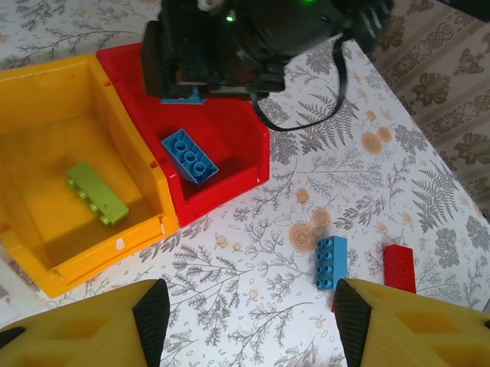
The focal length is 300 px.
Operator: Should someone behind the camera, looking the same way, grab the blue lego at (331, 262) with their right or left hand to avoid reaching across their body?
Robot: Right.
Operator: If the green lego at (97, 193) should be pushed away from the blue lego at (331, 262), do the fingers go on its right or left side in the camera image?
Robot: Right.
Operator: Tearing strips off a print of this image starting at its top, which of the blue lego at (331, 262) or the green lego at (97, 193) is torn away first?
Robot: The green lego.
